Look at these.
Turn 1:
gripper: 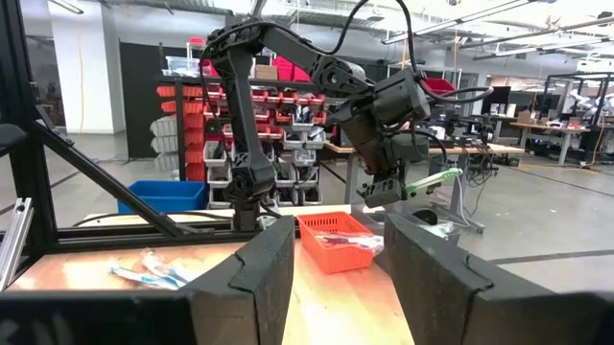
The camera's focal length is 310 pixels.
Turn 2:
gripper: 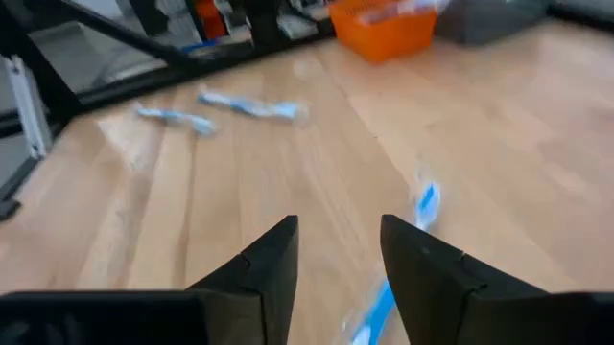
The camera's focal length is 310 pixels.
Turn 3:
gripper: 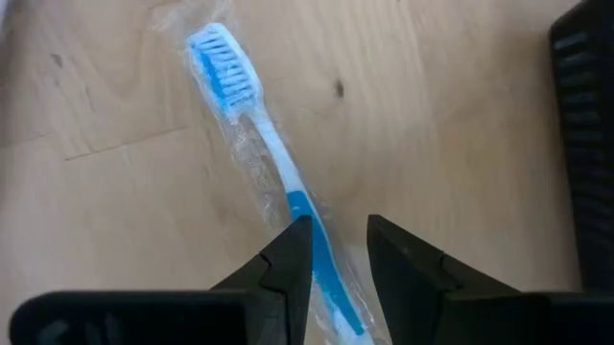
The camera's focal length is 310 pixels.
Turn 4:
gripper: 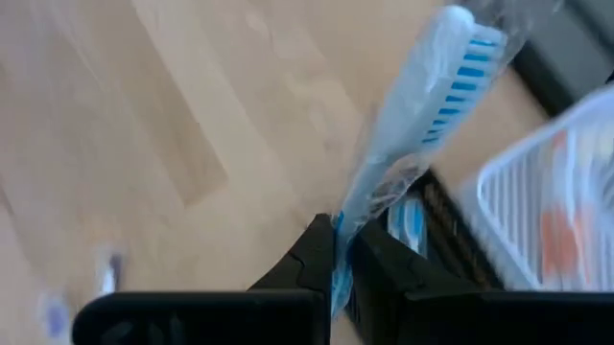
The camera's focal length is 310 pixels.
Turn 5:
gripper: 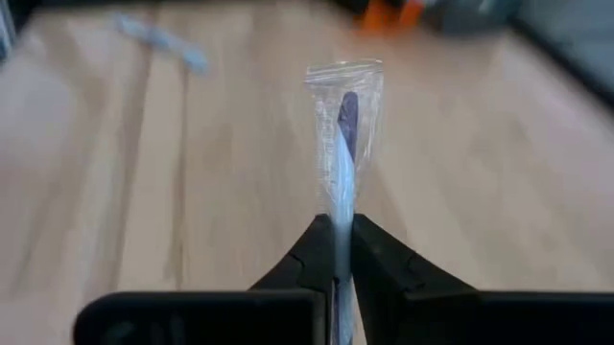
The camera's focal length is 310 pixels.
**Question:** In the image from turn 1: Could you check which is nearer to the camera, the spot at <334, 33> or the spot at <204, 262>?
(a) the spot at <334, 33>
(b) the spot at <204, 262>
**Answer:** b

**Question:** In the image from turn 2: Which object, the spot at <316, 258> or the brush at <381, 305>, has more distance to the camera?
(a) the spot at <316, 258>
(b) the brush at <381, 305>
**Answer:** a

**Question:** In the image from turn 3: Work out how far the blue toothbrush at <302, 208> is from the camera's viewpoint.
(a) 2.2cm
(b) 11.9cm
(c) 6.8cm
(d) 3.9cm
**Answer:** b

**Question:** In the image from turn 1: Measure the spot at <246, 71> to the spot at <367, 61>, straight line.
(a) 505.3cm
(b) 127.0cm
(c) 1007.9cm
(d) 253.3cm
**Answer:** a

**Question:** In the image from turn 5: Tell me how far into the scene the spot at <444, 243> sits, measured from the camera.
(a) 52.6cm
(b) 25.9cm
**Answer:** b

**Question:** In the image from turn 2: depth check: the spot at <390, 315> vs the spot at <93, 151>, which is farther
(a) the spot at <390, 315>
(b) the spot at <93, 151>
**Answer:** b

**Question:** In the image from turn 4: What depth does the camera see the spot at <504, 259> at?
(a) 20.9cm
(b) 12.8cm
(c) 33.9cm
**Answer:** a

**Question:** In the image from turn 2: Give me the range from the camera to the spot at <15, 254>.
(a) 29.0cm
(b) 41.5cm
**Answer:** a

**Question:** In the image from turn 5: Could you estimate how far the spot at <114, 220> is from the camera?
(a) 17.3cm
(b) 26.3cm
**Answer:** b

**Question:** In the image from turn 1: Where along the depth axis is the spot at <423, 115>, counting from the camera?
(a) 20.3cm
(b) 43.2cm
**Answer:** b

